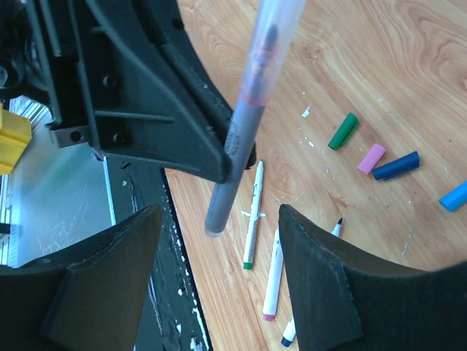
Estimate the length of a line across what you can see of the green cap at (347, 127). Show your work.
Actual size ≈ 4.1 cm
Endpoints: (333, 149), (355, 116)
Apparent size = √((355 − 333)² + (149 − 116)²) = 40 px
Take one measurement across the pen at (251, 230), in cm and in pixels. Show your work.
Actual size ≈ 12.9 cm
Endpoints: (246, 269), (262, 160)
Apparent size = √((262 − 246)² + (269 − 160)²) = 110 px
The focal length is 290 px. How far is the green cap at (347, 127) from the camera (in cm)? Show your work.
Depth = focal length × actual size ÷ apparent size = 290 × 4.1 ÷ 40 = 29.7 cm
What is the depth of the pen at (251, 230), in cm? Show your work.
Depth = focal length × actual size ÷ apparent size = 290 × 12.9 ÷ 110 = 34.0 cm
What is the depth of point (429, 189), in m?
0.250
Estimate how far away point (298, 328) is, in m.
0.107
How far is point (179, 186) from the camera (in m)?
0.424
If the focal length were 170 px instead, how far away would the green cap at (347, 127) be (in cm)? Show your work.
Depth = focal length × actual size ÷ apparent size = 170 × 4.1 ÷ 40 = 17.4 cm
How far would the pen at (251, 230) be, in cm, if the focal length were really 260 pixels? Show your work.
Depth = focal length × actual size ÷ apparent size = 260 × 12.9 ÷ 110 = 30.5 cm
